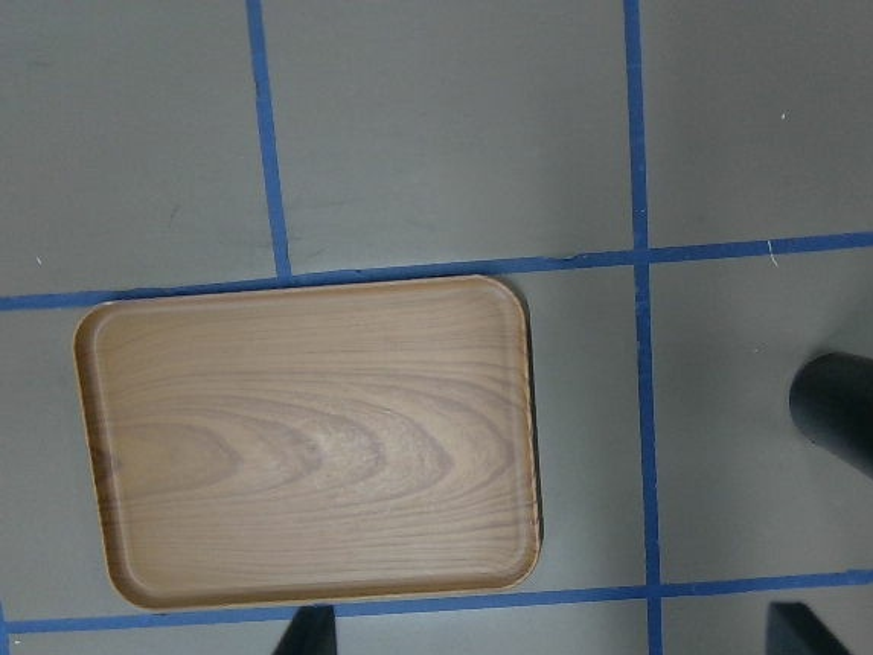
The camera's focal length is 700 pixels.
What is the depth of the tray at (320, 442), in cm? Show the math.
Real size ≈ 31.3 cm
Edges: (91, 460), (532, 429)
Size in the image = √((532 − 91)² + (460 − 429)²) = 442 px
Depth = focal length × real size ÷ size in the image = 700 × 31.3 ÷ 442 = 49.6 cm
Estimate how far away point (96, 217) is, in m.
0.479
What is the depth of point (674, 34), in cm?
45.7
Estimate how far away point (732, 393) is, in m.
0.491
